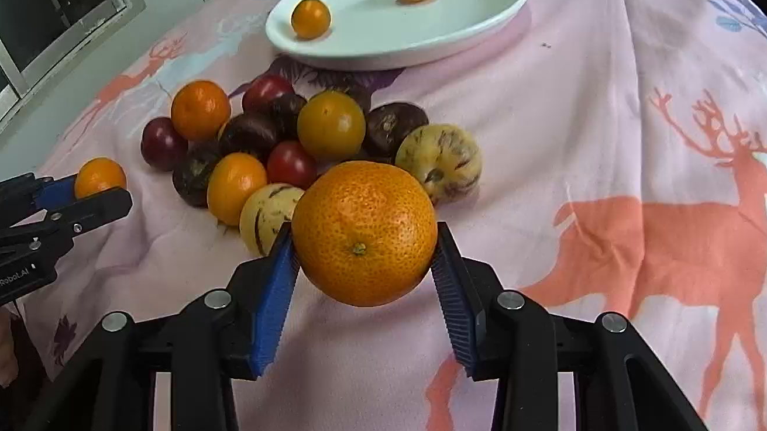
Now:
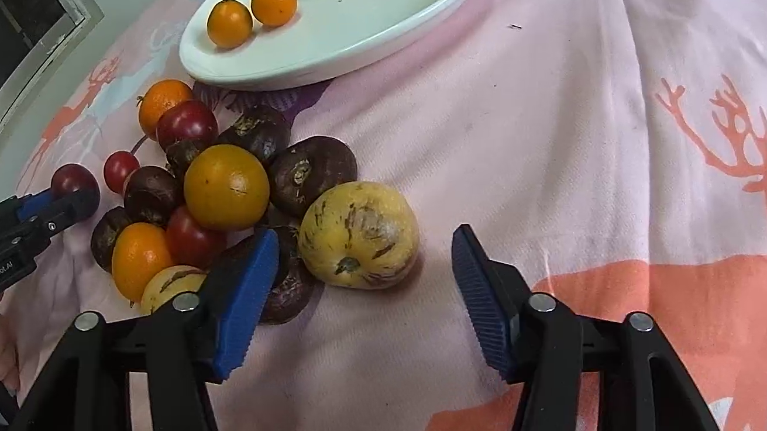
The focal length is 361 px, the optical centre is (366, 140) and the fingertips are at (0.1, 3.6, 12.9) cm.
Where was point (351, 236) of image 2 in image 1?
[442, 150]
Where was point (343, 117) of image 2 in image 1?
[413, 96]
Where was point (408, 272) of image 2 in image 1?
[474, 187]
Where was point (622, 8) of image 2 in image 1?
[629, 38]
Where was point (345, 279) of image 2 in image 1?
[430, 187]
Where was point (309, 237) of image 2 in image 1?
[410, 152]
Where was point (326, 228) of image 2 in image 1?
[424, 145]
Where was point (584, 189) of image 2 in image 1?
[594, 151]
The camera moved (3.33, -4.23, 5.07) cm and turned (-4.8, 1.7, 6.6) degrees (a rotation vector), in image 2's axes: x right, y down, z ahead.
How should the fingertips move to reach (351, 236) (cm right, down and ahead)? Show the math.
Same point in image 1: (442, 150)
Lens distortion: small
Without the rotation = (442, 150) rotated by (4.8, -1.7, -6.6) degrees = (430, 112)
Disparity in y = 112 − 236 = -124 px
Pixels from centre = 112 − 140 = -28 px
Depth = (focal length × move down − pixels from centre × move ahead) ÷ disparity = (361 × (-4.23) − (-28) × 5.07) ÷ (-124) = (-1527.03 − (-141.96)) ÷ (-124) = -1385.07 ÷ (-124) = 11.2 cm
Right of the camera = (x − centre x) × depth ÷ focal length = (351 − 366) × 11.2 ÷ 361 = -0.5 cm
Down from the camera = (y − centre y) × depth ÷ focal length = (236 − 140) × 11.2 ÷ 361 = 3.0 cm
Offset = (right, down, depth) − fingertips = (-0.5, 3.0, 11.2) − (0.1, 3.6, 12.9) = (-0.6, -0.6, -1.7) cm
Between the fingers? maybe
